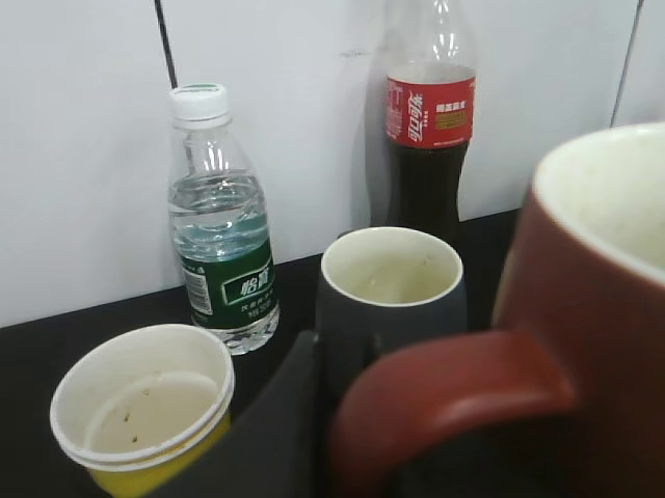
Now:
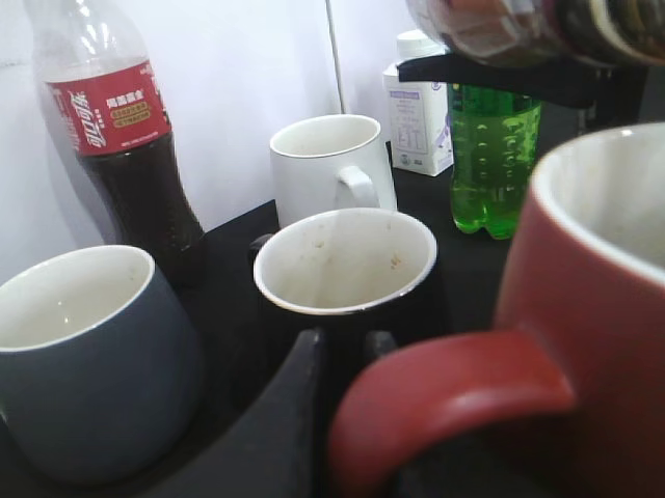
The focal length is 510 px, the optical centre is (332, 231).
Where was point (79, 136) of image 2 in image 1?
[402, 128]
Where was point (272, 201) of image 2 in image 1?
[516, 211]
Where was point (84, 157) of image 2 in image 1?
[395, 145]
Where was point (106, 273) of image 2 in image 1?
[407, 254]
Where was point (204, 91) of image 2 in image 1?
[493, 98]
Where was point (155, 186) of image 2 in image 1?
[443, 183]
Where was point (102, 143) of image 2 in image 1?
[418, 139]
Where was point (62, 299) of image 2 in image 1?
[370, 265]
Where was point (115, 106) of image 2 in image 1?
[442, 111]
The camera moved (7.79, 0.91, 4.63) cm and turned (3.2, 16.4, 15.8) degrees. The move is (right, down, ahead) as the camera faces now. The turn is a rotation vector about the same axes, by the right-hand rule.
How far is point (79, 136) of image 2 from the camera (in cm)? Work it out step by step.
In image 1: (402, 128)
Lens distortion: small
Without the rotation = (402, 128) rotated by (-3.2, -16.4, -15.8) degrees = (230, 161)
Parallax in x = 230 − 79 = 151 px
Pixels from centre = 230 − 332 = -102 px
Depth = (focal length × move right − pixels from centre × move ahead) / parallax = (510 × 7.79 − (-102) × 4.63) / 151 = (3972.9 − (-472.26)) / 151 = 4445.16 / 151 = 29.4 cm
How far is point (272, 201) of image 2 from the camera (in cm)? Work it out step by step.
In image 1: (516, 211)
Lens distortion: small
Without the rotation = (516, 211) rotated by (-3.2, -16.4, -15.8) degrees = (356, 213)
Parallax in x = 356 − 272 = 84 px
Pixels from centre = 356 − 332 = 24 px
Depth = (focal length × move right − pixels from centre × move ahead) / parallax = (510 × 7.79 − 24 × 4.63) / 84 = (3972.9 − 111.12) / 84 = 3861.78 / 84 = 46.0 cm
